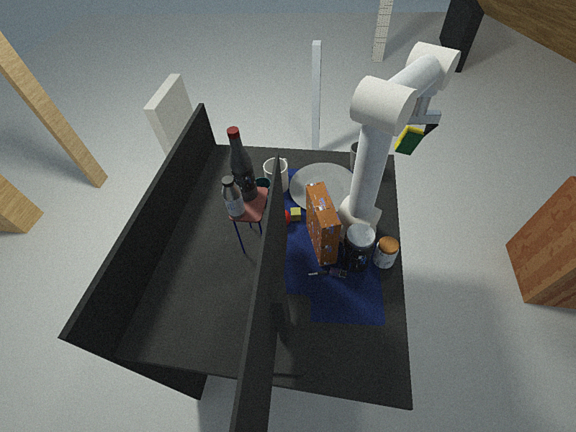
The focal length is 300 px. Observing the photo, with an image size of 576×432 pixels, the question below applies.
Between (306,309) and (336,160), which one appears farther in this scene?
(336,160)

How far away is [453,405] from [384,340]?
3.199 feet

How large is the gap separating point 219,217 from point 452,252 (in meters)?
1.553

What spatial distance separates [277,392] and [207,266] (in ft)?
2.962

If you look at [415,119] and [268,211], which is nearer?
[268,211]

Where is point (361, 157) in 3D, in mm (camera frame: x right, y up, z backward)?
(185, 147, -756)

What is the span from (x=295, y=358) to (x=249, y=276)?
0.950ft

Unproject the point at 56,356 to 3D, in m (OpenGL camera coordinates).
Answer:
(-1.292, -0.781, -1.678)

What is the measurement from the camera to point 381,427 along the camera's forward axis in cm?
139.3

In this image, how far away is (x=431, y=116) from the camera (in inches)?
36.95

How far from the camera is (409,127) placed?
3.303ft

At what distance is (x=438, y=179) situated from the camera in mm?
2320

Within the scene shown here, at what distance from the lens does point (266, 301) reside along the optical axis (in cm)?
58.6

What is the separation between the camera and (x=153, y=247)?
983 millimetres

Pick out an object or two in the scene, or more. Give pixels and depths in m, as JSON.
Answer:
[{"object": "cube", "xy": [295, 214], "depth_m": 1.066}, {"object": "monitor", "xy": [271, 322], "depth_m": 0.653}, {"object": "sponge", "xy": [409, 140], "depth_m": 1.016}, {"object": "jar", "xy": [358, 247], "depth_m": 0.838}]

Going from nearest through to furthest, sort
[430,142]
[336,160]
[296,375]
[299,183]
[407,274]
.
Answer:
[296,375] → [299,183] → [336,160] → [407,274] → [430,142]

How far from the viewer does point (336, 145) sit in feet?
8.649

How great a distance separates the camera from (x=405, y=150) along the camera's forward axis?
105.0 centimetres
